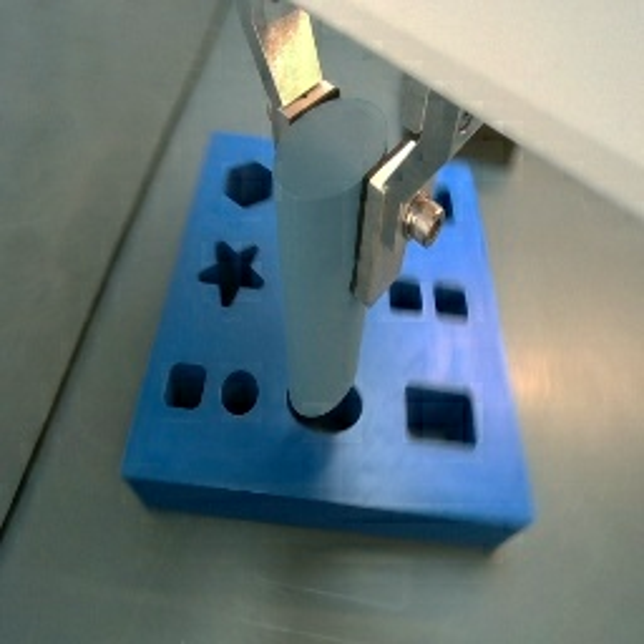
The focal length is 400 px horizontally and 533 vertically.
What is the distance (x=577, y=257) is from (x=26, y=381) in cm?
46.5

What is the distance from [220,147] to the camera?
1.097ft

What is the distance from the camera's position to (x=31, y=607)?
226mm

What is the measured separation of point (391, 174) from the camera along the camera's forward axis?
0.353 ft

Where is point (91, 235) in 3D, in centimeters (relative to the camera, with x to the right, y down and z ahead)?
(-18.3, -5.5, 32.2)

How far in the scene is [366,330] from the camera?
26.4 centimetres

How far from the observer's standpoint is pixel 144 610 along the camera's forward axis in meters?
0.229

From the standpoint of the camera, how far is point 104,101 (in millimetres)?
354

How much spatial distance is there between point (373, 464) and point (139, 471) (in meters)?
0.130

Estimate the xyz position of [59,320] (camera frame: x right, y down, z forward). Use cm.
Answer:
(-18.8, -0.2, 28.7)

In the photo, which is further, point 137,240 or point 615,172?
point 137,240

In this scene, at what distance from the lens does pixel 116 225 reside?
345 millimetres

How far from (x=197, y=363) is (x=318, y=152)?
6.24 inches

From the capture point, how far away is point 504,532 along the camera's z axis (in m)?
0.226

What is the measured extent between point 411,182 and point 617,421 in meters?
0.299

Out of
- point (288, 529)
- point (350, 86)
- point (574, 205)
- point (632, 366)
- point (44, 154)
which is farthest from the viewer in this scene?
point (350, 86)

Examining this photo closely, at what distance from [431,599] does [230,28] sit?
54.0 centimetres

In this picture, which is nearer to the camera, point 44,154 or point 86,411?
point 86,411

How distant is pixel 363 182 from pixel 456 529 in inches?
7.16

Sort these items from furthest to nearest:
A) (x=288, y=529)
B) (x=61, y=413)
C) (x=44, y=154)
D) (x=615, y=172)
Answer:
(x=44, y=154), (x=61, y=413), (x=288, y=529), (x=615, y=172)

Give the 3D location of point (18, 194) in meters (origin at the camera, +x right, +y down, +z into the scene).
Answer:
(-0.211, -0.070, 0.278)

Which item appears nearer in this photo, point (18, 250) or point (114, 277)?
point (18, 250)

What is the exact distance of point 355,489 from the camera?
217mm
